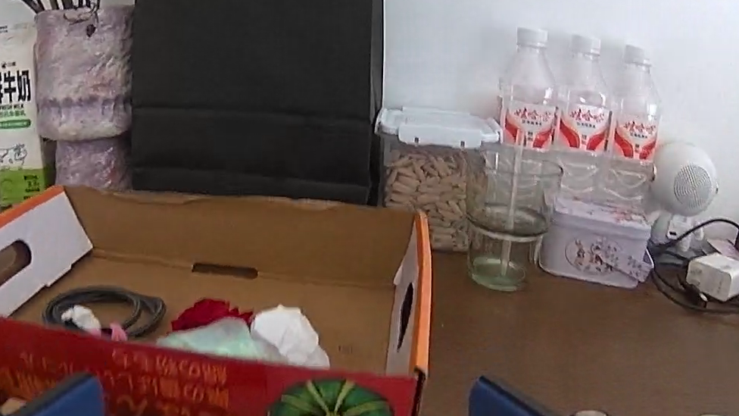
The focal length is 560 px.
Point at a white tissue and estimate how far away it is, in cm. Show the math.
Pixel: (279, 326)
Edges: (262, 311), (329, 362)
Span in the image = √((329 − 262)² + (362 − 311)²) = 84 px
Physical span ≈ 5.0 cm
Distance = focal length × physical span / span in the image = 560 × 5.0 / 84 = 33.3 cm
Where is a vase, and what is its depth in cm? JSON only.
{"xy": [82, 48], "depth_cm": 55.1}
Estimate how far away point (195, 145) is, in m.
0.569
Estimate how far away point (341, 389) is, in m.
0.244
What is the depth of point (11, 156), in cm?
64.6
